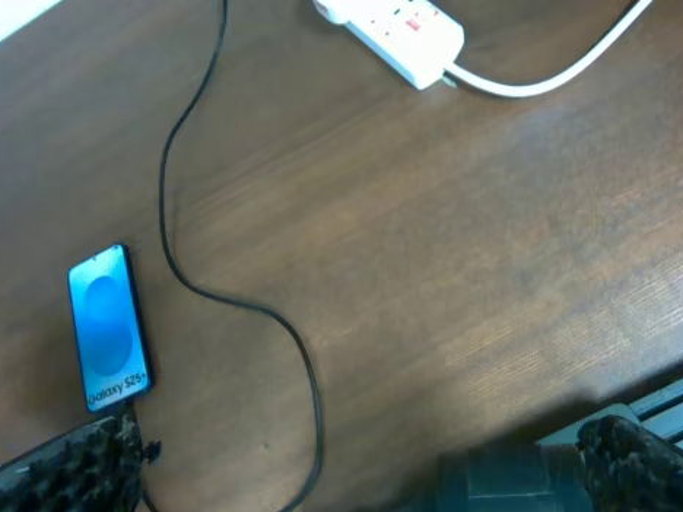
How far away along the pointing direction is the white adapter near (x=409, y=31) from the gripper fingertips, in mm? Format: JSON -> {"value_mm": 421}
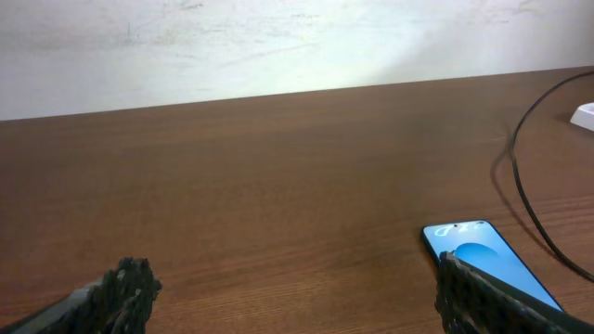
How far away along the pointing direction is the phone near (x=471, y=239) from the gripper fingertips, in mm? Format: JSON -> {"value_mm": 164}
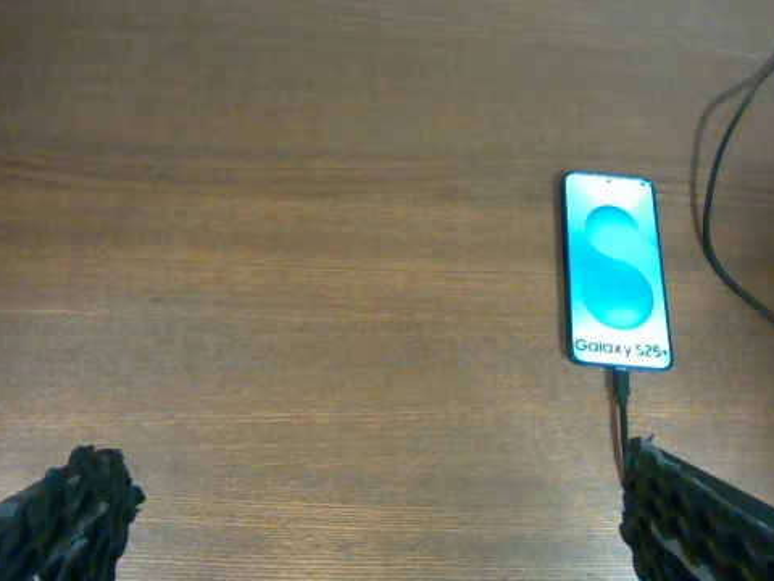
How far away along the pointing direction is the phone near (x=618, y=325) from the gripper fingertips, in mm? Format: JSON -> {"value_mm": 259}
